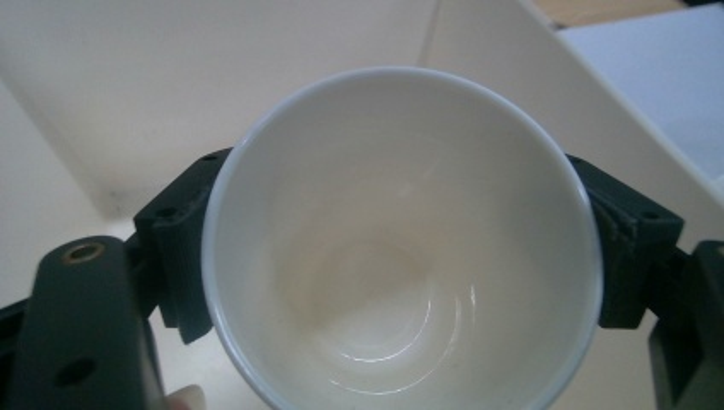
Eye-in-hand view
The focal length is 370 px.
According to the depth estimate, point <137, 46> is 17.6 centimeters from the camera.
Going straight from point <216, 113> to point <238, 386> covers 15.2 centimeters.
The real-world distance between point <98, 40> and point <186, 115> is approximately 5.5 centimeters.
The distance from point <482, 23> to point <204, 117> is 16.2 centimeters.
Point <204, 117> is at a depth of 21.8 centimeters.
